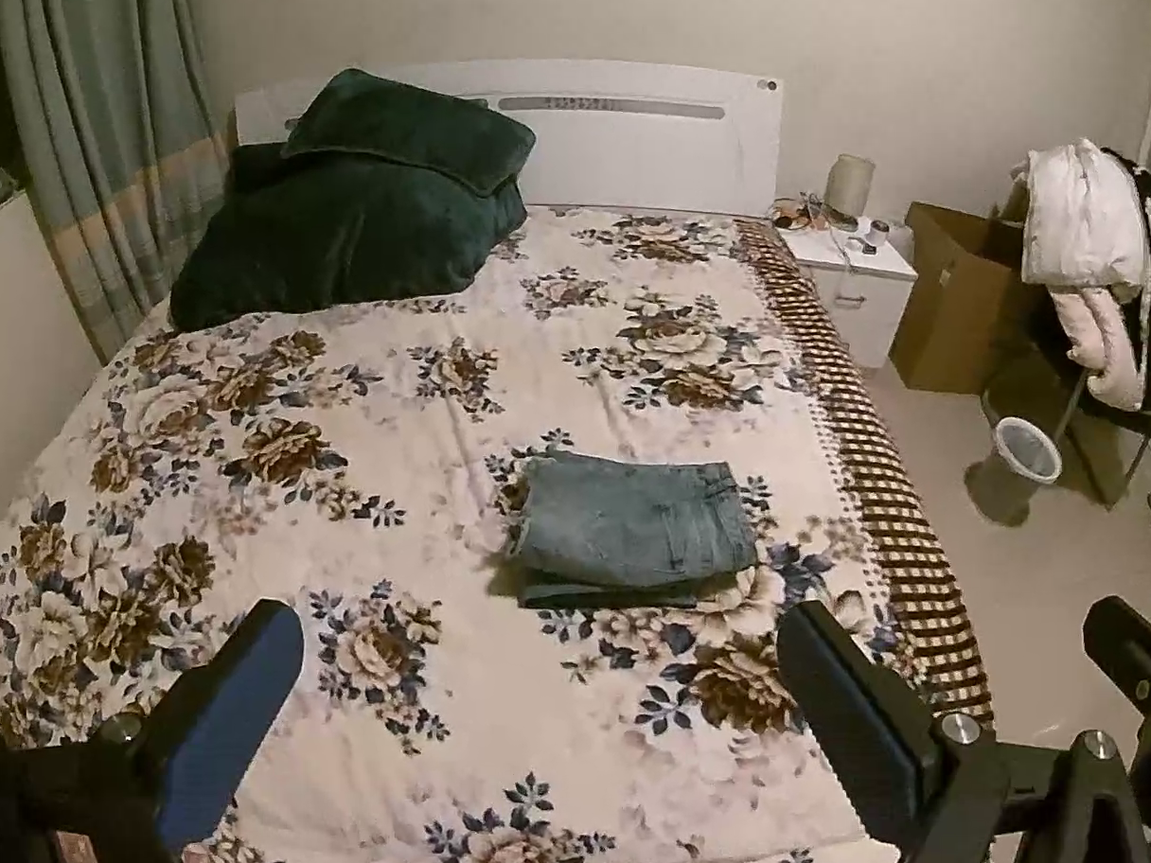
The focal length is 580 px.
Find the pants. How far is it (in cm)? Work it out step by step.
Location: (632, 530)
Endpoints: (516, 524), (756, 546)
Span in the image = sqrt((756 - 516)**2 + (546 - 524)**2) = 241 px
Actual span ~ 32.1 cm
Depth = focal length * actual span / span in the image = 580 * 32.1 / 241 = 77.3 cm
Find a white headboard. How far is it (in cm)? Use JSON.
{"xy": [628, 123], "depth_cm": 159.2}
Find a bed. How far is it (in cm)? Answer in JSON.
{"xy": [438, 738], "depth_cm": 62.4}
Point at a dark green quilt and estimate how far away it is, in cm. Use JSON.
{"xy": [363, 218], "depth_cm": 128.7}
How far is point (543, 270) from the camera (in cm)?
142.0
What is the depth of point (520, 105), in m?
1.58
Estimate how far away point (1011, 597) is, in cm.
120.3
